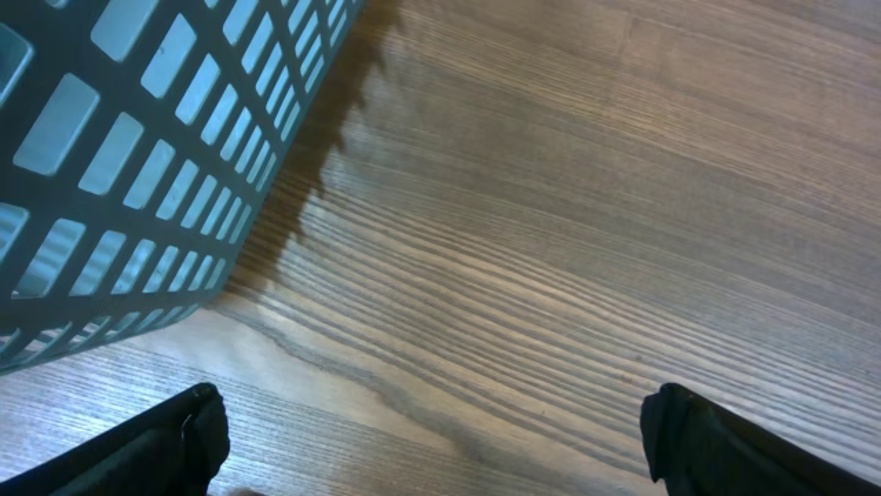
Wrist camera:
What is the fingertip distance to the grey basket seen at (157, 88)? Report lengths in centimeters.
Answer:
About 14 cm straight-line.
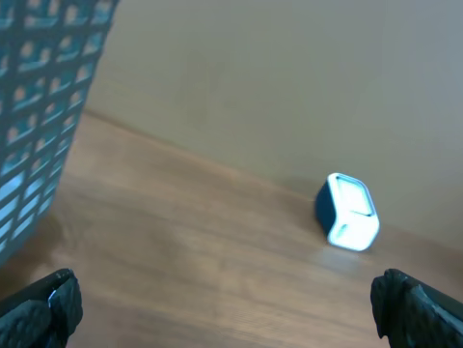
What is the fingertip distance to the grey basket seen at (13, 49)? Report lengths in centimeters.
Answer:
About 14 cm straight-line.
